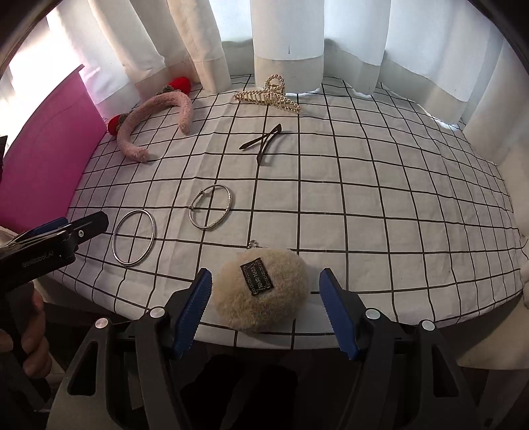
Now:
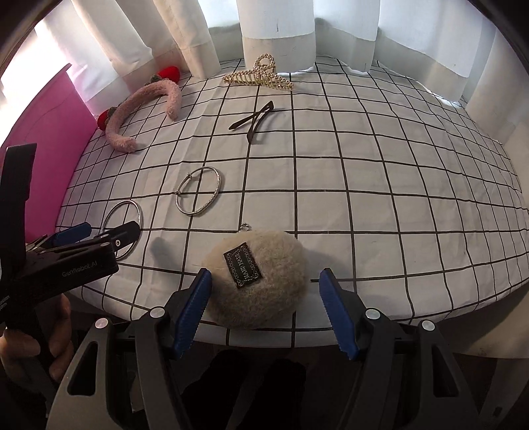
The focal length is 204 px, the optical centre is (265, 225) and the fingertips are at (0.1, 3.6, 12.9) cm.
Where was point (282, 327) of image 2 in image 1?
[283, 331]
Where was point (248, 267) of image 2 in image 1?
[262, 279]
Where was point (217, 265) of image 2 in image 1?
[234, 276]
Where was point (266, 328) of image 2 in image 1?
[269, 332]
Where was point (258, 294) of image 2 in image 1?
[269, 301]
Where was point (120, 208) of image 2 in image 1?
[132, 216]
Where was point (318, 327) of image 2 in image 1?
[315, 333]
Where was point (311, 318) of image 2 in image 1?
[309, 324]
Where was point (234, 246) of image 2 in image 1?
[249, 260]
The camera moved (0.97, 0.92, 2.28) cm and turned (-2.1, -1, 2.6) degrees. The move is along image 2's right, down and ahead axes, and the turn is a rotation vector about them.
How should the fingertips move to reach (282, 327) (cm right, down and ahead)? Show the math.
Same point in image 1: (283, 331)
Lens distortion: too large to triangulate
Depth by eye: about 13.2 cm
Right of the camera: about 1.2 cm
Down from the camera: about 7.3 cm
Offset = (right, down, depth) - fingertips = (1.2, 7.3, 13.2) - (0.1, 3.6, 12.9) = (1.1, 3.7, 0.3) cm
Between the fingers? no
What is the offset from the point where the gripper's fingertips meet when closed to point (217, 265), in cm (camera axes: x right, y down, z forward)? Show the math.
Same point in image 1: (234, 276)
Lens distortion: small
With the camera's turn undone = (234, 276) rotated by (2.1, 1, -2.6) degrees = (240, 269)
Parallax in x = 240 - 217 = 23 px
Pixels from centre = 240 - 265 = -25 px
Depth = (focal length * move right - pixels from centre * move ahead) / parallax = (204 * 0.97 - (-25) * 2.28) / 23 = (197.88 - (-57)) / 23 = 254.88 / 23 = 11.1 cm
Right of the camera: about -2.7 cm
Down from the camera: about 2.3 cm
Offset = (right, down, depth) - fingertips = (-2.7, 2.3, 11.1) - (0.1, 3.6, 12.9) = (-2.8, -1.3, -1.8) cm
Between the fingers? maybe
